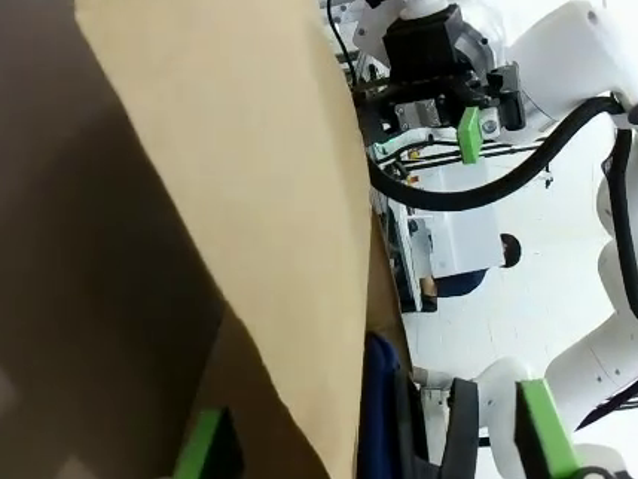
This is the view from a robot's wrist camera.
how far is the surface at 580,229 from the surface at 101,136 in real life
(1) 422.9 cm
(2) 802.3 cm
(1) 422.9 cm
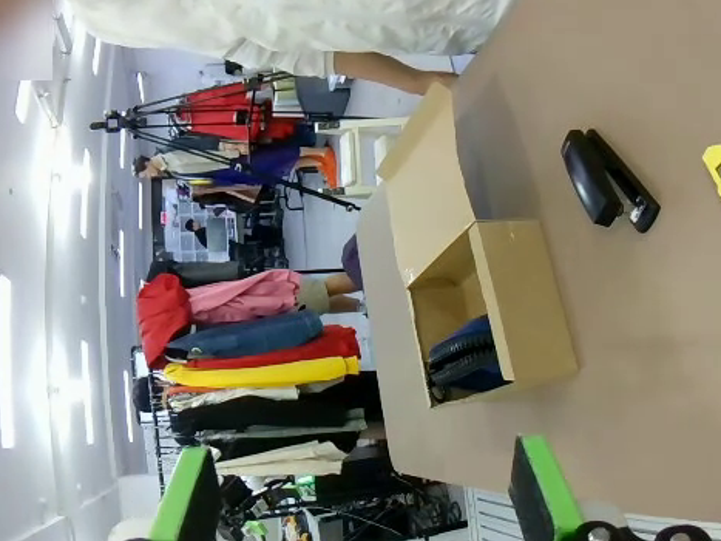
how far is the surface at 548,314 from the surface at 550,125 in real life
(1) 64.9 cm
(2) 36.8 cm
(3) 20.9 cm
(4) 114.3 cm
(3) 20.9 cm
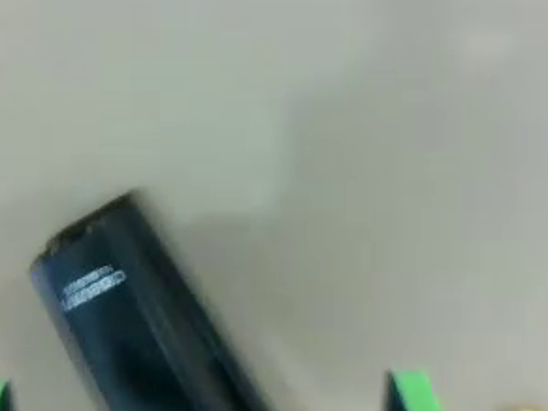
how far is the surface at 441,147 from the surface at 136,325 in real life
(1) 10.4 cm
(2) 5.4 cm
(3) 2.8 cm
(1) 10.4 cm
